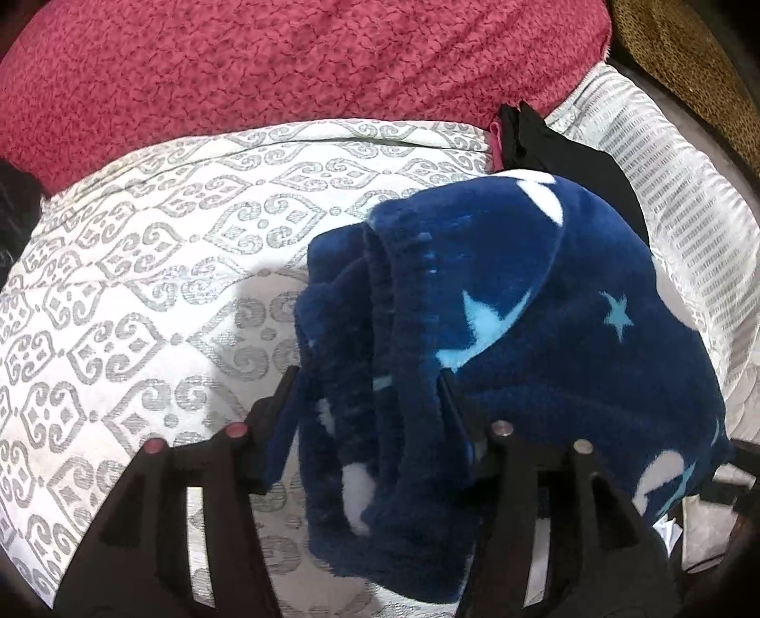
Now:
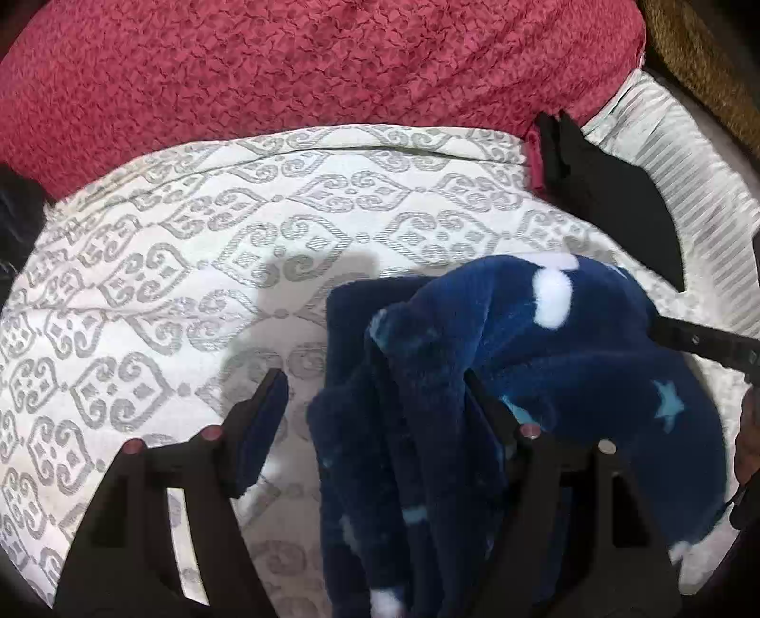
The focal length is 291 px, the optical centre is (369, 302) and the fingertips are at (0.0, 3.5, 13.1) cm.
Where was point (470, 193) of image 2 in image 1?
[433, 174]
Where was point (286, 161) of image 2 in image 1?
[268, 151]
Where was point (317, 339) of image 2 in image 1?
[295, 289]
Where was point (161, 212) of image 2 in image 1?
[156, 198]
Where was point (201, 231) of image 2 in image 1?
[193, 210]
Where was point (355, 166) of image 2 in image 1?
[329, 154]
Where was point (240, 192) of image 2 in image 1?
[228, 178]
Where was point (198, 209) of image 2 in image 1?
[190, 194]
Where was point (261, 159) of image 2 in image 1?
[246, 151]
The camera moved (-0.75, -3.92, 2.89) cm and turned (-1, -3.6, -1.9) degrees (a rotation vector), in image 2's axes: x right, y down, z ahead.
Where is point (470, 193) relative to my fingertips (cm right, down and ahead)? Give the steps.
Match in image 1: (433, 174)
Lens distortion: small
Without the rotation = (433, 174) rotated by (1, 3.6, 1.9) degrees = (457, 168)
Disparity in y = 168 - 193 = -25 px
Pixels from centre = 168 - 302 = -134 px
Depth = (focal length * move down - pixels from centre * move ahead) / disparity = (291 * (-3.92) - (-134) * 2.89) / (-25) = (-1140.72 - (-387.26)) / (-25) = -753.46 / (-25) = 30.1 cm
Right of the camera: about 11.6 cm
Down from the camera: about -12.4 cm
From the fingertips = (right, down, depth) - fingertips = (11.6, -12.4, 30.1) - (0.0, 3.5, 13.1) = (11.6, -15.9, 17.0) cm
If I closed now, would that point be between the fingertips? no
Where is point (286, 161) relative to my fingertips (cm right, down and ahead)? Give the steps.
Match in image 1: (268, 151)
Lens distortion: too large to triangulate
Depth: about 27.5 cm
Right of the camera: about -8.8 cm
Down from the camera: about -15.0 cm
From the fingertips = (right, down, depth) - fingertips = (-8.8, -15.0, 27.5) - (0.0, 3.5, 13.1) = (-8.8, -18.5, 14.4) cm
If I closed now, would that point be between the fingertips? no
